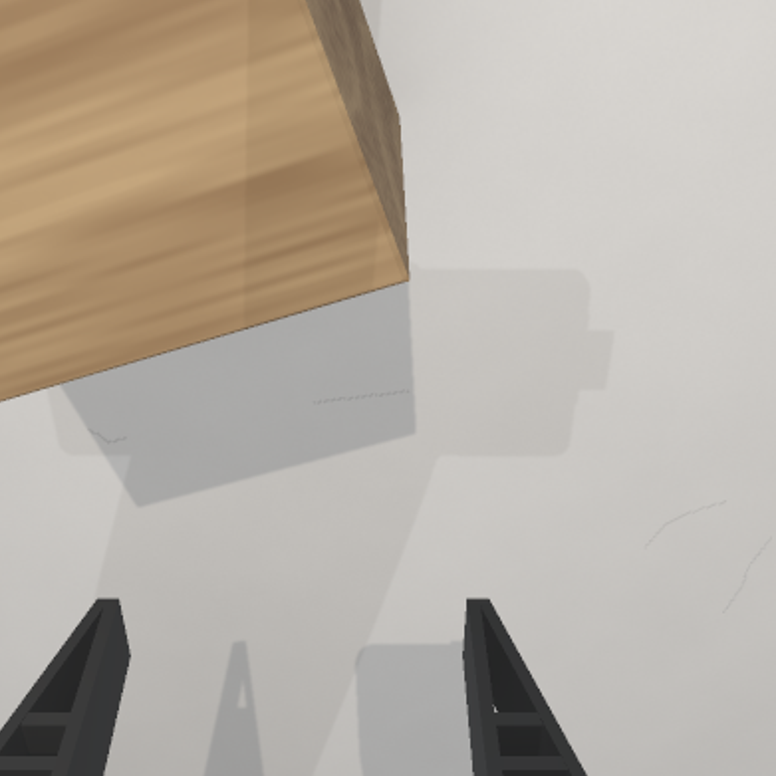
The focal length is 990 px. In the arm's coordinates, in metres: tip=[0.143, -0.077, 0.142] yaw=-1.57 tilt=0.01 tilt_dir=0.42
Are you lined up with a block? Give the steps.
Block: at (116, 124)
Going straight down, the gripper lands at: (320, 327)
Gap right in the image ≈ -0.018 m
Gap up in the image ≈ 0.064 m
Image right, in the arm's axes = (cos(yaw), sin(yaw)) = (cos(-1.57), sin(-1.57)) = (0.001, -1.000)
Image up, in the arm's axes = (-sin(yaw), cos(yaw)) = (1.000, 0.001)
Move = gap right × image right + gap up × image up = -0.018 × (0.001, -1.000) + 0.064 × (1.000, 0.001) = (0.064, 0.018) m
New position = tip + move = (0.143, -0.077) + (0.064, 0.018) = (0.207, -0.059) m
Distance to move = √(0.064² + 0.018²) = 0.066 m
Lined up (within 0.02 m)? 0.066 ≥ 0.02, so no
